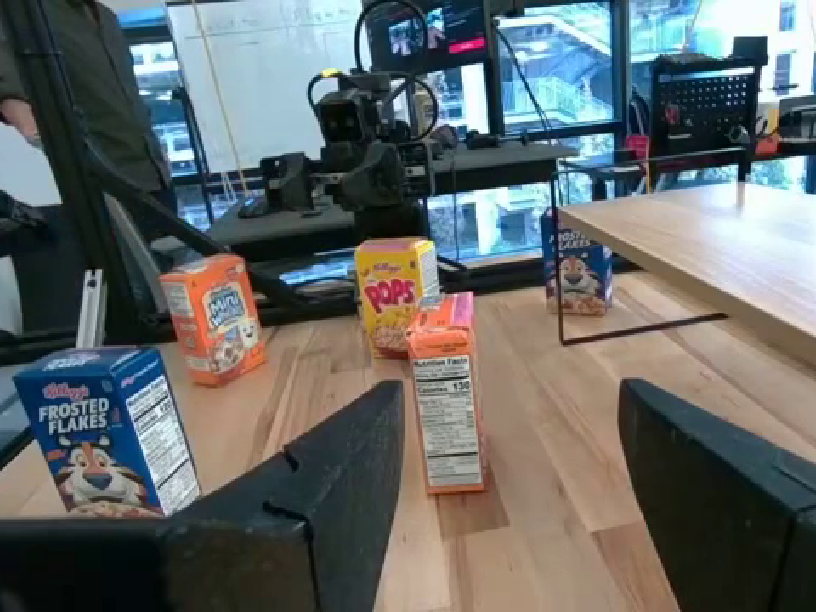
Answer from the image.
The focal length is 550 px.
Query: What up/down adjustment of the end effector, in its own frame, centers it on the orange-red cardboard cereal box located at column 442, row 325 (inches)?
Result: Down: 3.0 in.
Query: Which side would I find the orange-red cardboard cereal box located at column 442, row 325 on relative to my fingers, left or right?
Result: Left.
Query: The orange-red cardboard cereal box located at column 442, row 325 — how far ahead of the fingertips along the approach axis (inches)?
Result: 8.8 in.
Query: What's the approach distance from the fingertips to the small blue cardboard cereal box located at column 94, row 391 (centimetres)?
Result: 19.9 cm.
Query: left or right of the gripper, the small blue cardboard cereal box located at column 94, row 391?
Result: Left.
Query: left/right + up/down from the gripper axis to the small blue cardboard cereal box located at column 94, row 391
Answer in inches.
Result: Left: 9.4 in; down: 4.4 in.
